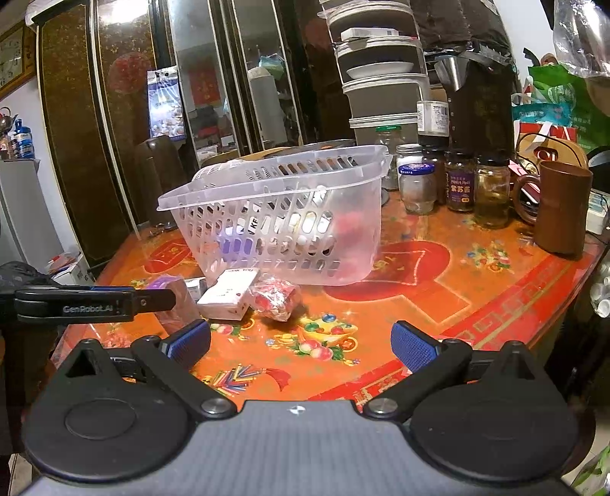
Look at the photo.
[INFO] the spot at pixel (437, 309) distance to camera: 10 inches.
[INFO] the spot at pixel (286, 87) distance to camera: 48 inches.
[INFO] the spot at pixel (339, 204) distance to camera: 10 inches.
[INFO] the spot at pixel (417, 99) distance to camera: 22 inches.
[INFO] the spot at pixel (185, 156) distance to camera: 45 inches.
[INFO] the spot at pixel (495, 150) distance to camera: 17 inches.
